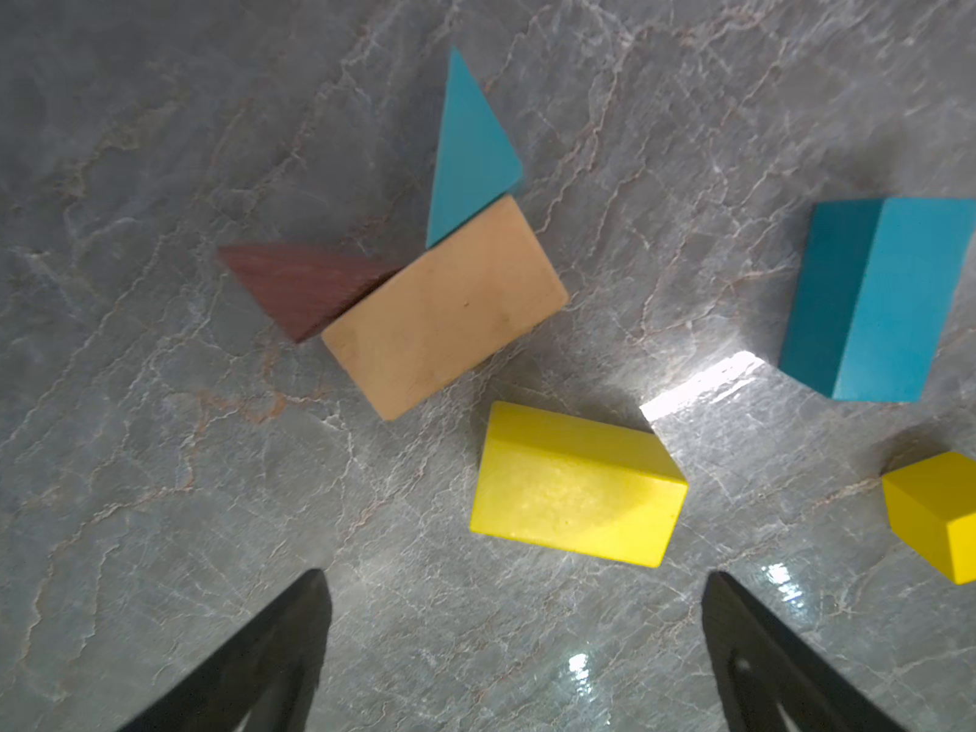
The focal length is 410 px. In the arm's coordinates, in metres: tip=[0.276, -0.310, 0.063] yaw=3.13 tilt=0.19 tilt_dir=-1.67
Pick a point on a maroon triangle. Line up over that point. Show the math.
Maroon triangle: pixel (303, 288)
Spot straight below the gripper: (511, 532)
Gap right in the image ~ -0.049 m
Gap up in the image ~ 0.064 m
Image right, in the arm's axes = (cos(yaw), sin(yaw)) = (cos(3.13), sin(3.13)) = (-1.000, 0.012)
Image up, in the arm's axes = (-sin(yaw), cos(yaw)) = (-0.012, -1.000)
Move = gap right * image right + gap up * image up = -0.049 * (-1.000, 0.012) + 0.064 * (-0.012, -1.000) = (0.048, -0.065) m
New position = tip + move = (0.276, -0.310) + (0.048, -0.065) = (0.324, -0.375) m
Length of the move = sqrt(0.048**2 + (-0.065)**2) = 0.081 m
Lined up already (within 0.02 m)? 0.081 >= 0.02, so no
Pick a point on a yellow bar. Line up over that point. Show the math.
Yellow bar: pixel (576, 486)
Spot straight below the gripper: (511, 532)
Gap right in the image ~ 0.018 m
Gap up in the image ~ 0.013 m
Image right, in the arm's axes = (cos(yaw), sin(yaw)) = (cos(3.13), sin(3.13)) = (-1.000, 0.012)
Image up, in the arm's axes = (-sin(yaw), cos(yaw)) = (-0.012, -1.000)
Move = gap right * image right + gap up * image up = 0.018 * (-1.000, 0.012) + 0.013 * (-0.012, -1.000) = (-0.018, -0.013) m
New position = tip + move = (0.276, -0.310) + (-0.018, -0.013) = (0.258, -0.323) m
Length of the move = sqrt((-0.018)**2 + (-0.013)**2) = 0.022 m
Lined up already (within 0.02 m)? 0.022 >= 0.02, so no
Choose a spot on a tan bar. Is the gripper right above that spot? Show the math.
Tan bar: pixel (444, 307)
Spot straight below the gripper: (511, 532)
Gap right in the image ~ -0.016 m
Gap up in the image ~ 0.060 m
Image right, in the arm's axes = (cos(yaw), sin(yaw)) = (cos(3.13), sin(3.13)) = (-1.000, 0.012)
Image up, in the arm's axes = (-sin(yaw), cos(yaw)) = (-0.012, -1.000)
Move = gap right * image right + gap up * image up = -0.016 * (-1.000, 0.012) + 0.060 * (-0.012, -1.000) = (0.015, -0.060) m
New position = tip + move = (0.276, -0.310) + (0.015, -0.060) = (0.291, -0.370) m
Length of the move = sqrt(0.015**2 + (-0.060)**2) = 0.062 m
Lined up (within 0.02 m)? 0.062 >= 0.02, so no
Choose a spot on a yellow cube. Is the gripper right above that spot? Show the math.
Yellow cube: pixel (962, 516)
Spot straight below the gripper: (511, 532)
Gap right in the image ~ 0.138 m
Gap up in the image ~ -0.002 m
Image right, in the arm's axes = (cos(yaw), sin(yaw)) = (cos(3.13), sin(3.13)) = (-1.000, 0.012)
Image up, in the arm's axes = (-sin(yaw), cos(yaw)) = (-0.012, -1.000)
Move = gap right * image right + gap up * image up = 0.138 * (-1.000, 0.012) + (-0.002) * (-0.012, -1.000) = (-0.138, 0.004) m
New position = tip + move = (0.276, -0.310) + (-0.138, 0.004) = (0.138, -0.306) m
Length of the move = sqrt((-0.138)**2 + 0.004**2) = 0.138 m
Lined up (within 0.02 m)? 0.138 >= 0.02, so no
